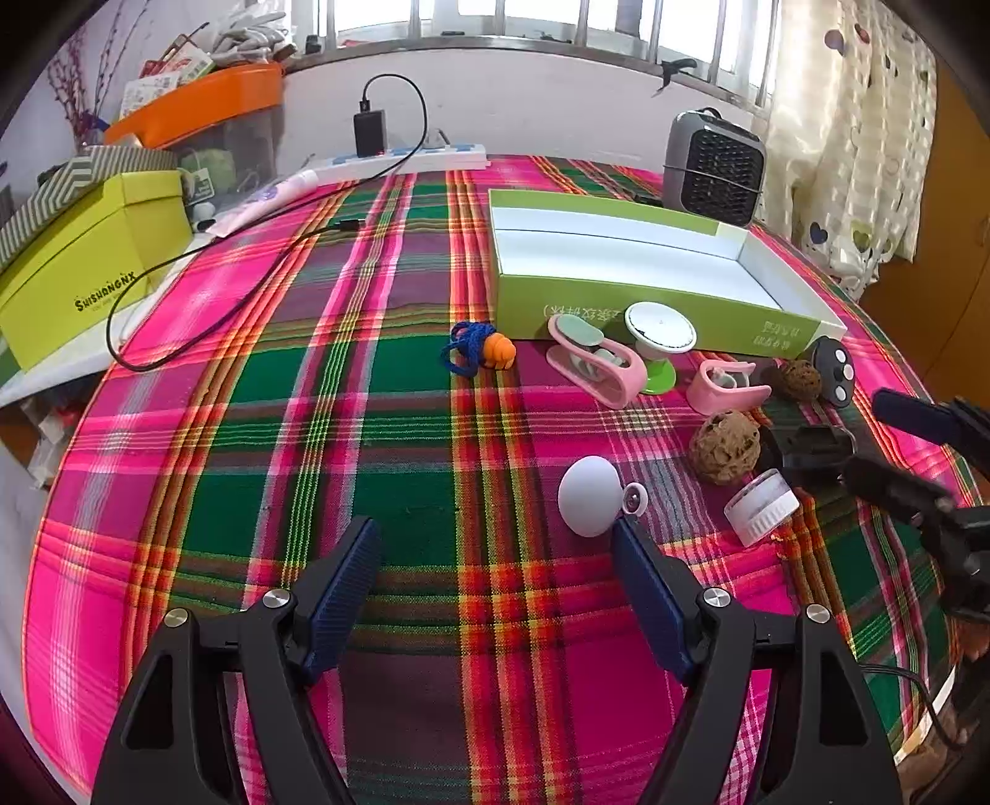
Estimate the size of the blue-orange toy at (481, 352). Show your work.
True size ≈ 3.0 cm
Edges: (450, 338), (511, 366)
Size in the image = √((511 − 450)² + (366 − 338)²) = 67 px
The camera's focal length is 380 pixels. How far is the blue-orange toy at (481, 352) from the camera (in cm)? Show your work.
Distance = focal length × true size / size in the image = 380 × 3.0 / 67 = 17.0 cm
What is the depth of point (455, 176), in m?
0.389
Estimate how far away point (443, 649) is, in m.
0.099
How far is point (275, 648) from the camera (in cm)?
5.5
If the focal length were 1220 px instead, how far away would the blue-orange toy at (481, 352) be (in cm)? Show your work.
Distance = focal length × true size / size in the image = 1220 × 3.0 / 67 = 54.6 cm
